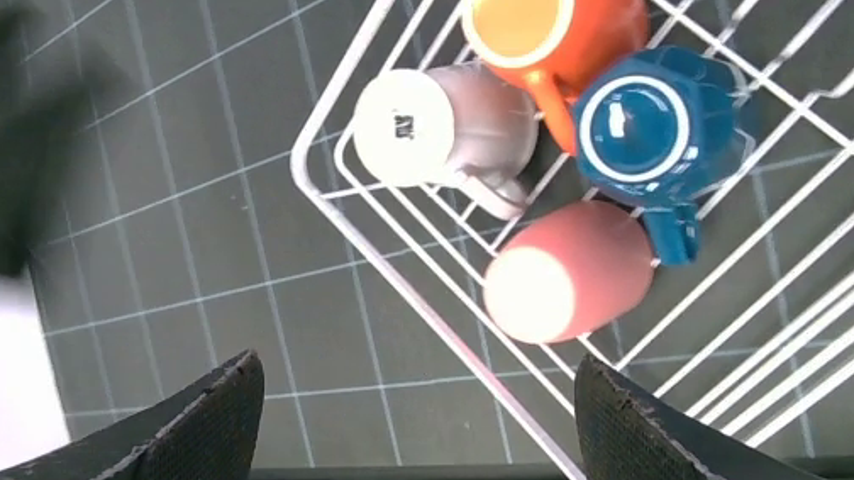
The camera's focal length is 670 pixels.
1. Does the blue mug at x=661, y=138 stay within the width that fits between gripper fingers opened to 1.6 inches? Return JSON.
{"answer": false}
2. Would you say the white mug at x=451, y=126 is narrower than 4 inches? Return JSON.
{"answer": true}
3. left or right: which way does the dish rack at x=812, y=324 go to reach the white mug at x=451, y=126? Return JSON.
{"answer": "left"}
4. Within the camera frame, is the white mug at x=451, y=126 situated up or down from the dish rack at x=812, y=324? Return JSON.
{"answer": "up"}
